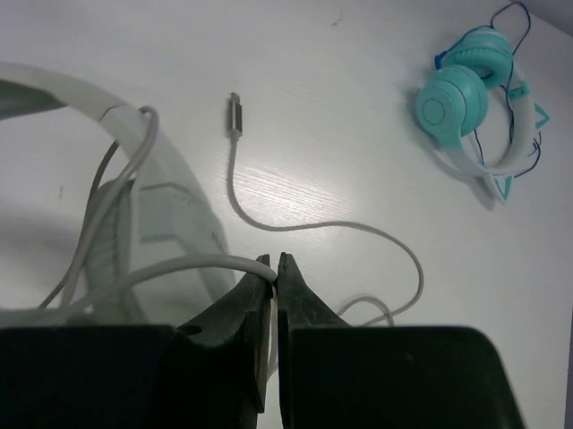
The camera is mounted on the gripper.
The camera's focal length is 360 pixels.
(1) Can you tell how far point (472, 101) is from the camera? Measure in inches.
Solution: 16.4 in.
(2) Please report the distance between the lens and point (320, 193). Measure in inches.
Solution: I'd estimate 16.6 in.
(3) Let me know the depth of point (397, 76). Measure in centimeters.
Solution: Estimated at 48.2 cm.
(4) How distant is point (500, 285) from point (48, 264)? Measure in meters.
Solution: The distance is about 0.537 m.
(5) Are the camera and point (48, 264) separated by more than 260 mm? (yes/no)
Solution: yes
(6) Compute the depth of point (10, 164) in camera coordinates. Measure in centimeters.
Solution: Depth: 33.1 cm.
